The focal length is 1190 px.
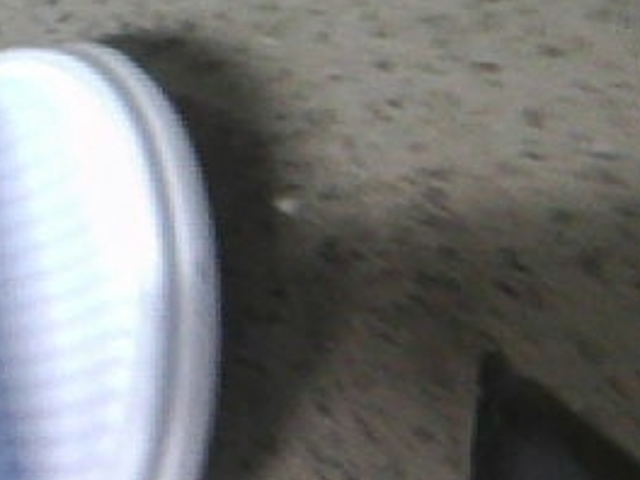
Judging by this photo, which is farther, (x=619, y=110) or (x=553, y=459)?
(x=619, y=110)

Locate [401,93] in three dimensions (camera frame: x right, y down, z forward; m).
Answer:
(0.013, -0.023, 0.193)

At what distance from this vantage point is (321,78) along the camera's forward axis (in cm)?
19.7

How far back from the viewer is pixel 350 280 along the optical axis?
0.192 m

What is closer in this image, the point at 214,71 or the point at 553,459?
the point at 553,459

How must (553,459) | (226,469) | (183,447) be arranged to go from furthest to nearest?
(226,469) > (183,447) > (553,459)

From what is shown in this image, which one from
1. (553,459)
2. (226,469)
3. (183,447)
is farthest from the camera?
(226,469)

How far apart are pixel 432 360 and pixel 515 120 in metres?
0.039

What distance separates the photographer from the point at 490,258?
186mm

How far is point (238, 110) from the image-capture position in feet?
0.658

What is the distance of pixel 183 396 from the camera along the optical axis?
17.0cm

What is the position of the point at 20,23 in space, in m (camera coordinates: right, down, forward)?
(-0.055, -0.040, 0.214)

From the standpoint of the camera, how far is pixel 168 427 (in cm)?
17.0

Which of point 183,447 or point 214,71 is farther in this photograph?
point 214,71

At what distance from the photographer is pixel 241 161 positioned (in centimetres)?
19.9

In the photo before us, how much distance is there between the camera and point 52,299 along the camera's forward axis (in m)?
0.177

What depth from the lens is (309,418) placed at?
0.191 meters

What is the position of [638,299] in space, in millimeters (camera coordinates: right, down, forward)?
(45, 8, 180)

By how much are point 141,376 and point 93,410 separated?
0.011 meters

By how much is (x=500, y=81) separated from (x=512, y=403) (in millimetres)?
88

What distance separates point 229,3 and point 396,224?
48 millimetres
